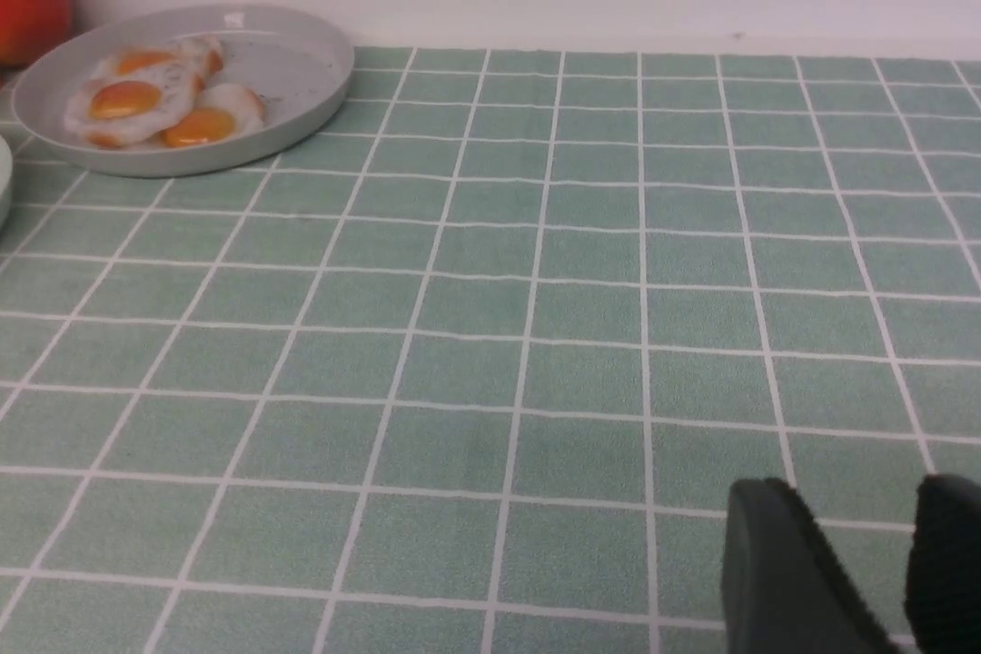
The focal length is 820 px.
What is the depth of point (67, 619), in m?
0.248
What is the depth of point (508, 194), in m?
0.414
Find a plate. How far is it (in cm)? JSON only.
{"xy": [285, 51], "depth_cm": 52.8}
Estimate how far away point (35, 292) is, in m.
0.363
